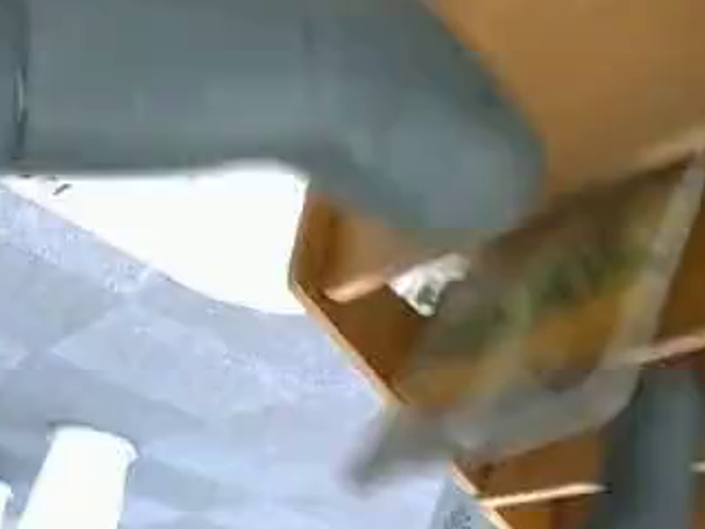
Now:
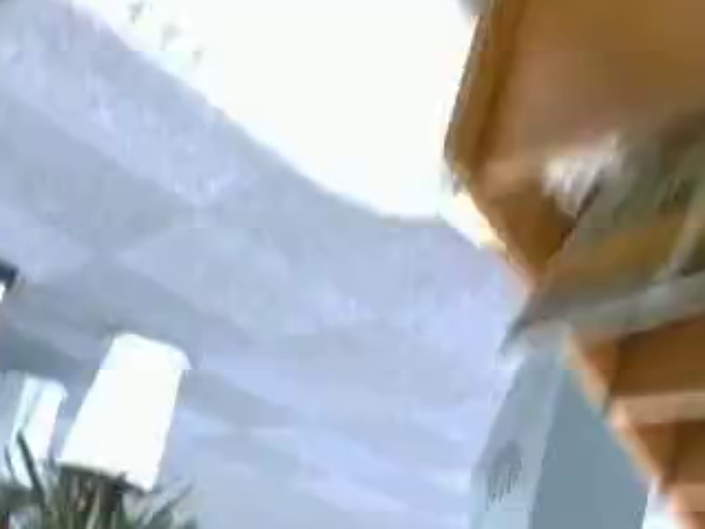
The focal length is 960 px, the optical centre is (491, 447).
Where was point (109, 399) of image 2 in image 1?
[56, 494]
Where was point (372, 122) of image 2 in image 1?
[239, 237]
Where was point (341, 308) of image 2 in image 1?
[283, 385]
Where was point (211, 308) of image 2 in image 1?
[152, 395]
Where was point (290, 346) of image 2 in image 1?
[235, 426]
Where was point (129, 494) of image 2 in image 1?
out of view
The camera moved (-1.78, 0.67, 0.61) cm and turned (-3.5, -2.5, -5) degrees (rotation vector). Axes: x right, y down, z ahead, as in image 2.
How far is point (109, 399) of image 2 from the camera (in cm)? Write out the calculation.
Same point in image 1: (56, 494)
Lens distortion: small
Without the rotation = (56, 494) rotated by (3.5, 2.5, 5) degrees = (106, 399)
Disparity in x = 106 - 109 = -3 px, too small to triangulate
Depth by eye ≈ 296.9 cm
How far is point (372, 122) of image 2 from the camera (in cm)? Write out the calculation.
Same point in image 1: (239, 237)
Lens distortion: small
Without the rotation = (239, 237) rotated by (3.5, 2.5, 5) degrees = (301, 158)
Disparity in x = 301 - 372 = -71 px
Pixels from centre = 301 - 491 = -190 px
Depth = (focal length · move right - pixels from centre · move ahead) / disparity = (960 · (-1.78) - (-190) · 0.61) / (-71) = (-1708.8 - (-115.9)) / (-71) = -1592.9 / (-71) = 22.4 cm
